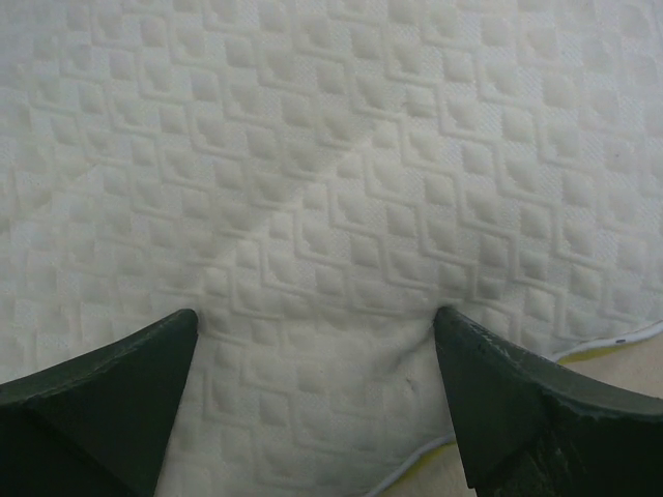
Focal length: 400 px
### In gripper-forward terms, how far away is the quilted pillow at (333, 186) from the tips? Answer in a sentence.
In the pointing direction, the distance still to close between the jaws and the quilted pillow at (333, 186) is 0.9 inches.

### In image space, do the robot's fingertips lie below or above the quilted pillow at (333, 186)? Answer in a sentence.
The robot's fingertips appear below the quilted pillow at (333, 186) in the photo.

